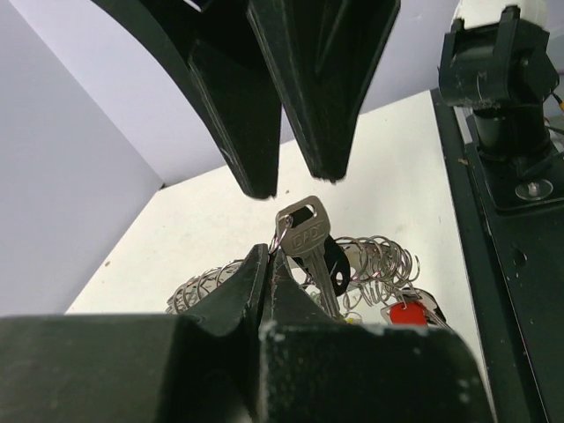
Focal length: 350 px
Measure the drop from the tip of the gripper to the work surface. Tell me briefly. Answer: I'd estimate 19.6 cm.
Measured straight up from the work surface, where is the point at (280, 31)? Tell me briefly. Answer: It's 26.8 cm up.
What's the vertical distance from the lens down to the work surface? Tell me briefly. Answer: It's 28.5 cm up.
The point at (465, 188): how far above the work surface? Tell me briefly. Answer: It's 0.0 cm up.
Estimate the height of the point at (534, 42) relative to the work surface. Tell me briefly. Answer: Its height is 12.8 cm.
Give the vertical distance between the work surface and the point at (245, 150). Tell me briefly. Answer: Its height is 23.2 cm.
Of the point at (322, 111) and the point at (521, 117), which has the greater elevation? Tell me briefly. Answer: The point at (322, 111) is higher.
